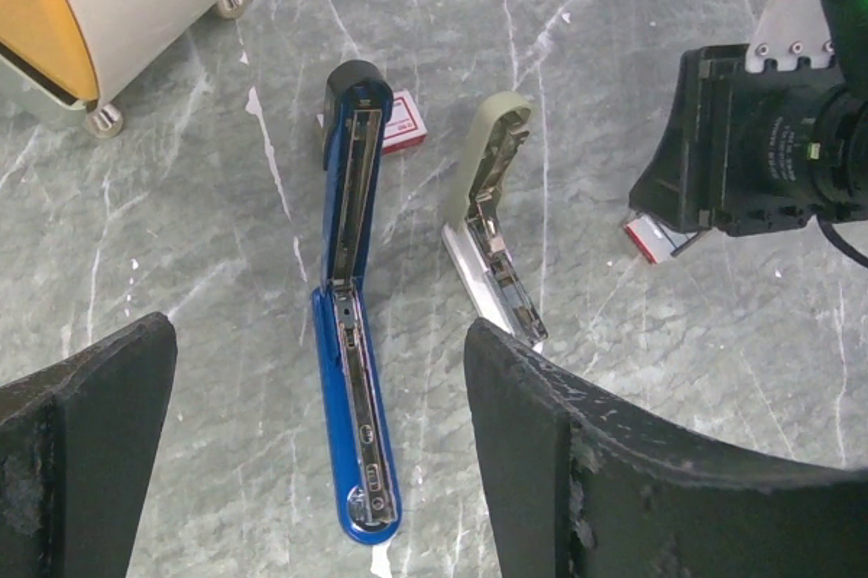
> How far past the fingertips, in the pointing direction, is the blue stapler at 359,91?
0.150 m.
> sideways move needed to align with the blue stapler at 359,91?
0.012 m right.
